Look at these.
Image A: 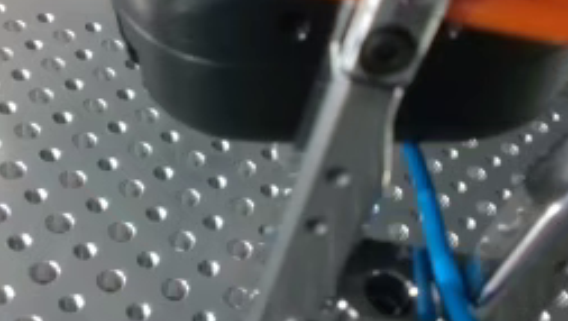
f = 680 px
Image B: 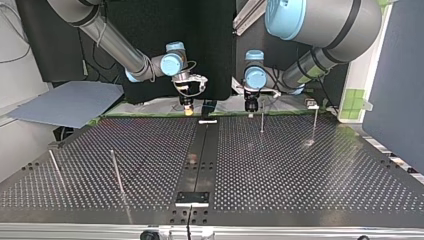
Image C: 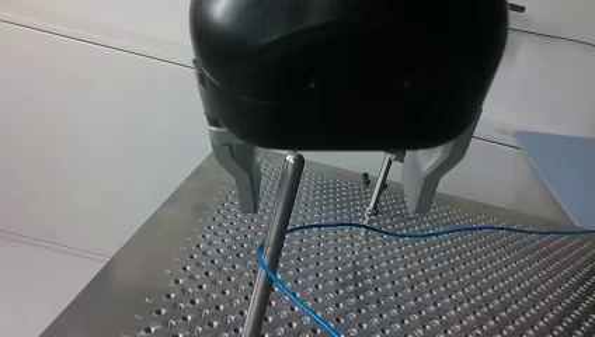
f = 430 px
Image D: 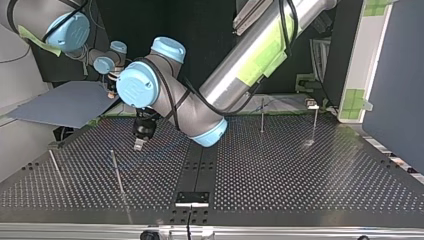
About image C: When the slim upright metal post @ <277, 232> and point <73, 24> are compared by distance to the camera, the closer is the slim upright metal post @ <277, 232>.
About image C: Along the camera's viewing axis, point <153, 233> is 41.7 cm out.
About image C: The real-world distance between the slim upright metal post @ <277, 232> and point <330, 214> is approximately 30.9 cm.
